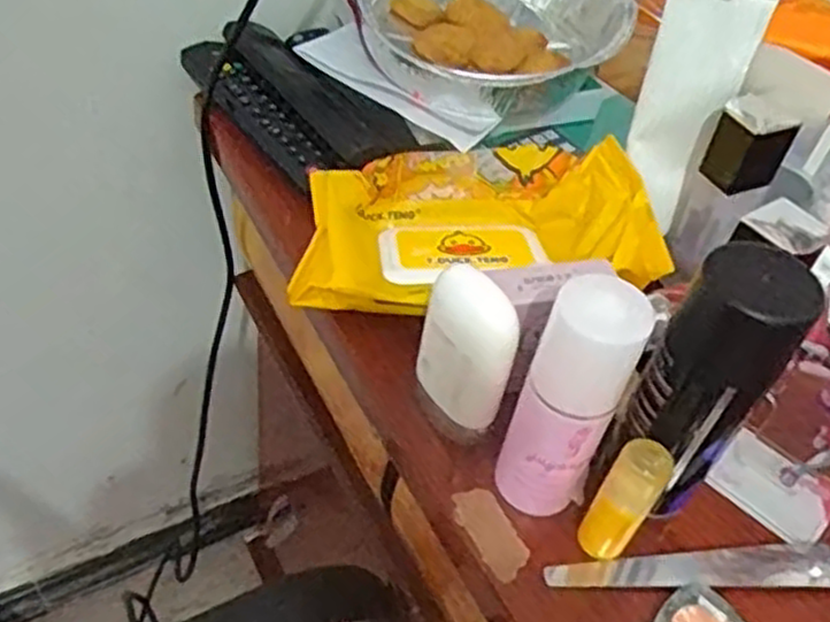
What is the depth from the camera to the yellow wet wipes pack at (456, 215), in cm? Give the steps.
Edges: (286, 287), (665, 241)
True size across the line of sight ~ 22.4 cm
Size in pixels = sqrt((665 - 286)**2 + (287 - 241)**2) = 382 px
Focal length ~ 800 px
Depth = focal length * true size / size in pixels = 800 * 22.4 / 382 = 46.9 cm
